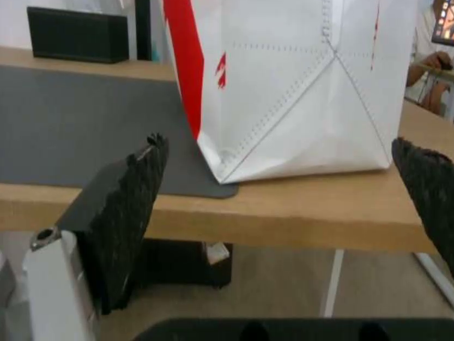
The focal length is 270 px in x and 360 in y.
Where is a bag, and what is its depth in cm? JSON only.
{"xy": [290, 39], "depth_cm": 22.1}
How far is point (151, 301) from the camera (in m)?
1.109
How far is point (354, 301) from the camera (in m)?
1.213
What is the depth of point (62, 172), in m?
0.242
